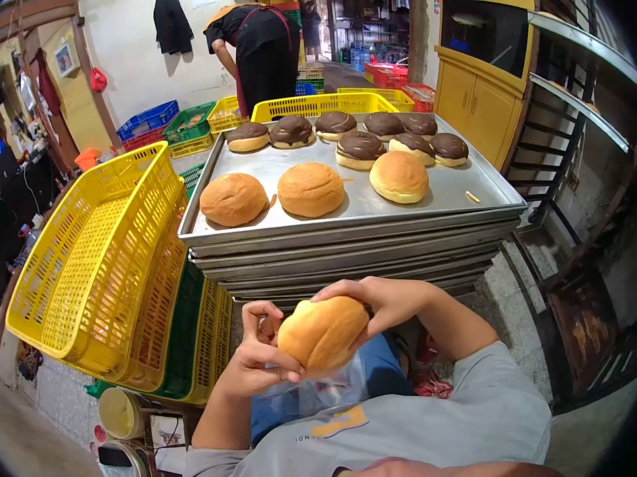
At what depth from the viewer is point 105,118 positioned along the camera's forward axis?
1796 millimetres

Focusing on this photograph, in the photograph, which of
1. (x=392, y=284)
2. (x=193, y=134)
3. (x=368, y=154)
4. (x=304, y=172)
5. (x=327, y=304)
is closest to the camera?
(x=327, y=304)

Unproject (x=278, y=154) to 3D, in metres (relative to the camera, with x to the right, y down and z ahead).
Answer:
(-0.095, -0.204, 0.565)

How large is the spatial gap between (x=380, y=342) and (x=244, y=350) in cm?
35.4

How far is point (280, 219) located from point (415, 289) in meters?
0.236

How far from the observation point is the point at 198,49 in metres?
1.516

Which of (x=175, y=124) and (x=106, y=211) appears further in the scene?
(x=175, y=124)

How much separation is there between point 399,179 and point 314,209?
15.9cm

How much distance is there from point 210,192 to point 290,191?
13.5 cm

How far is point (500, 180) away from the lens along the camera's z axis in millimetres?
469

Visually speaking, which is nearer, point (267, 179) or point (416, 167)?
point (416, 167)

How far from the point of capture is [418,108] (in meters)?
1.650

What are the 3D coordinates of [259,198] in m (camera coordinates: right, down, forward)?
(-0.099, -0.067, 0.402)

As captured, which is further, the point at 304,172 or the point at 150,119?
the point at 150,119

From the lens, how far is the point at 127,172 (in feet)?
1.906

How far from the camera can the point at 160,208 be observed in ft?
1.668

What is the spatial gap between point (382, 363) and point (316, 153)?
0.490 metres

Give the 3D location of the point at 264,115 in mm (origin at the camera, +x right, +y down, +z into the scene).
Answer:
(-229, -543, 963)

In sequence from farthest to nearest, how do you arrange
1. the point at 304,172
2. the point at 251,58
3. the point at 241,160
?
the point at 251,58
the point at 241,160
the point at 304,172

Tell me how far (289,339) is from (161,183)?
0.526 meters

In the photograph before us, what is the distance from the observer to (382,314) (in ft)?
0.863

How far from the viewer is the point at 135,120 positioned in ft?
6.062

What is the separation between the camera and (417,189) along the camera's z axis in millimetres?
403
